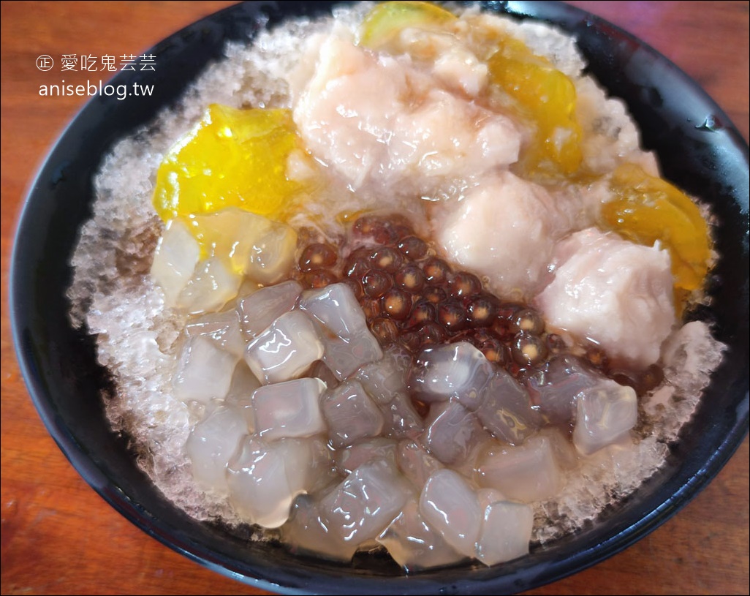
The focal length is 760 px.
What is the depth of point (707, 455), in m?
0.164
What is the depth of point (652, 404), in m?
0.181
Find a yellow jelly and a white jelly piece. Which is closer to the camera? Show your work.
Yellow jelly: at (230, 165), depth: about 19.7 cm
White jelly piece: at (365, 502), depth: about 15.9 cm
Depths: 15.9 < 19.7
Answer: white jelly piece
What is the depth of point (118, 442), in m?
0.172
